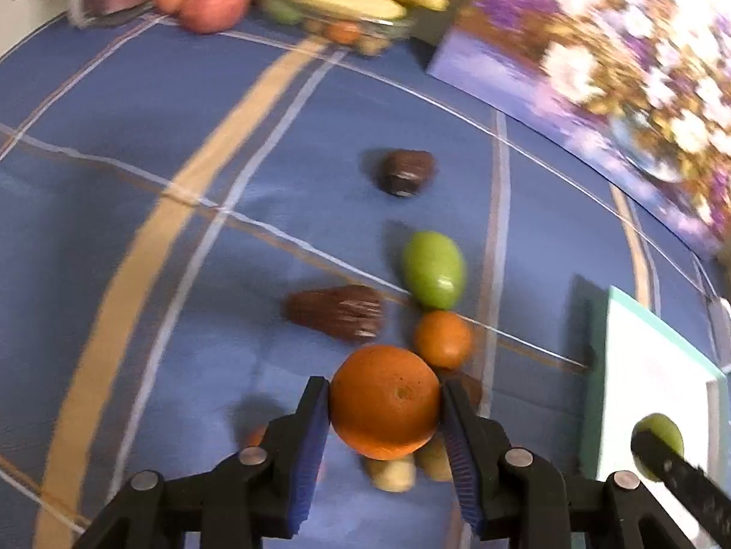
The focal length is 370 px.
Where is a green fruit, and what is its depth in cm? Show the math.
Pixel: (432, 261)
Opposite edges: (430, 307), (436, 232)
Size in pixels = sqrt((436 - 430)^2 + (307 - 232)^2) = 75 px
True size: about 4.7 cm
Depth = focal length * true size / size in pixels = 370 * 4.7 / 75 = 23.2 cm
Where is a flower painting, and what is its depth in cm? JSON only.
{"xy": [589, 6], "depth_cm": 26.5}
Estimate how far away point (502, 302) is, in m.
0.26
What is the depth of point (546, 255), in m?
0.30
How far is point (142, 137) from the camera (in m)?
0.22
